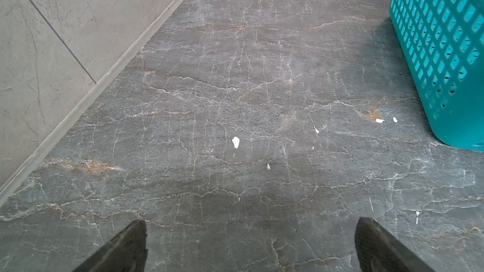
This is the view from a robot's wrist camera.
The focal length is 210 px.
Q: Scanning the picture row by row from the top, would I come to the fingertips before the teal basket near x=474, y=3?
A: no
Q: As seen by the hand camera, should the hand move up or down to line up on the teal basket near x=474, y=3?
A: up
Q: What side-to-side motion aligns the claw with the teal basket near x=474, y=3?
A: 11.9 cm to the right
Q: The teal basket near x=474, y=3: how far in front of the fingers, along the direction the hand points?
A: 6.4 cm
